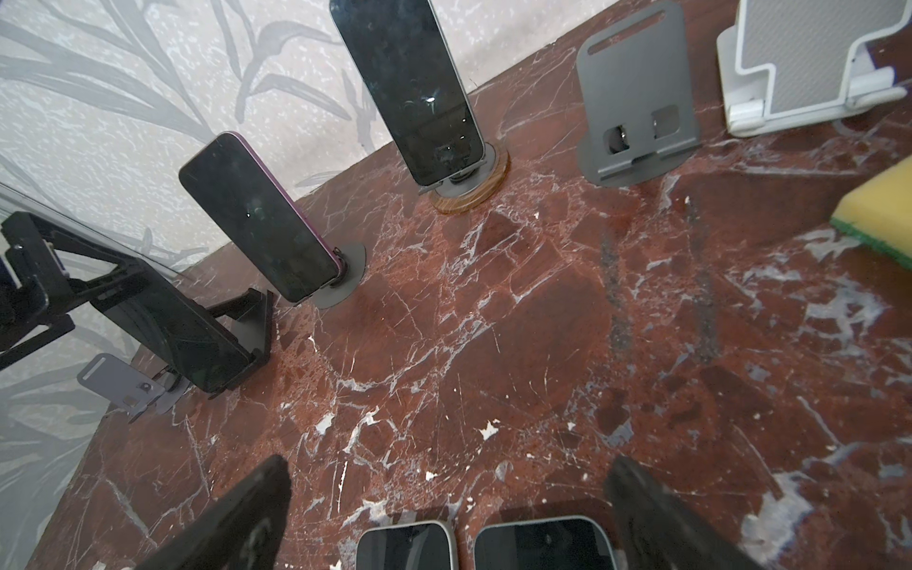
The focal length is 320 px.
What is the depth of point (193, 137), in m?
0.512
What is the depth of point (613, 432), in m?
0.177
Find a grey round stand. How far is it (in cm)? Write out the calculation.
Pixel: (327, 298)
Endpoints: (324, 308), (361, 243)
Size in the image = √((361 − 324)² + (308 − 243)²) = 75 px
Actual size ≈ 8.3 cm
Depth = focal length × actual size ÷ size in the image = 320 × 8.3 ÷ 75 = 35.4 cm
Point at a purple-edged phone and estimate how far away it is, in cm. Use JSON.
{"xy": [226, 179], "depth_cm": 28.1}
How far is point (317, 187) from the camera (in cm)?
58.8
